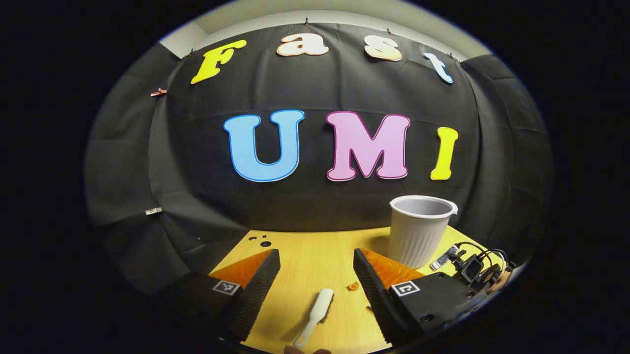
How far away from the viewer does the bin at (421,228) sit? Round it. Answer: 30 cm
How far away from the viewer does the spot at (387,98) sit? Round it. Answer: 44 cm
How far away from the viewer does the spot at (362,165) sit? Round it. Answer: 52 cm
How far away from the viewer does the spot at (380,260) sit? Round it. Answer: 10 cm
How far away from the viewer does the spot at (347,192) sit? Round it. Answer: 55 cm
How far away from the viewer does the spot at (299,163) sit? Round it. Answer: 51 cm
